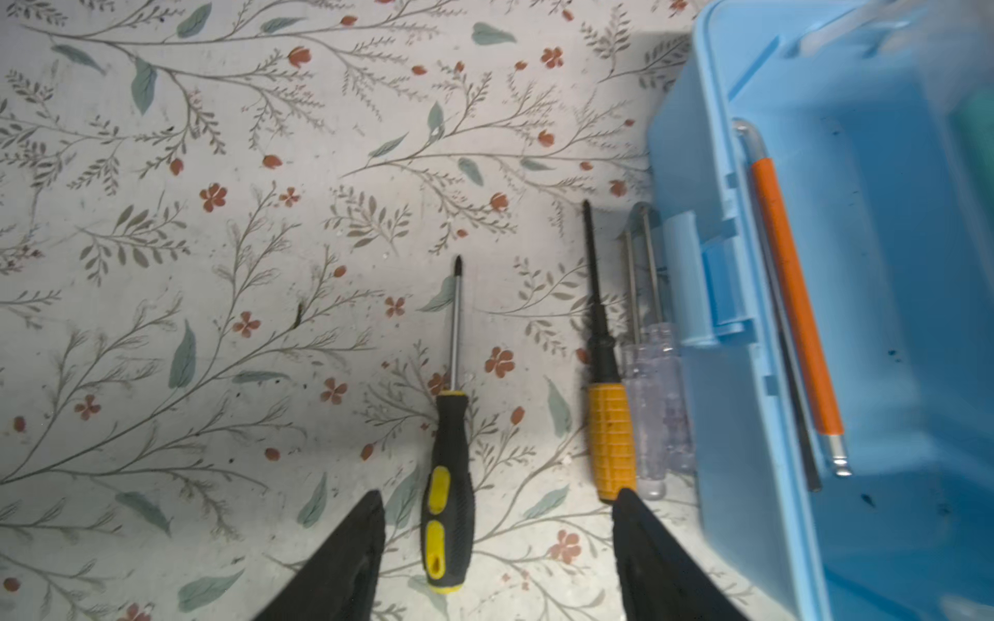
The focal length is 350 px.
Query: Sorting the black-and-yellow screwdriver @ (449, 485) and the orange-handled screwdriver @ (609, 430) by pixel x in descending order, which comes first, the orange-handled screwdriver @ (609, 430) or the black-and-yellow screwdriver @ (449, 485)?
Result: the orange-handled screwdriver
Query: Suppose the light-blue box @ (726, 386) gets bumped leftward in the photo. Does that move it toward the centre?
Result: yes
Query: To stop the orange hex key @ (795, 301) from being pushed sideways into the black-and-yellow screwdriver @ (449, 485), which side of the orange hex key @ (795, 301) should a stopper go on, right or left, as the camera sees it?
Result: left
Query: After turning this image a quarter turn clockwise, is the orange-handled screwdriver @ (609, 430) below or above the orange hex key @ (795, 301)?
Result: above
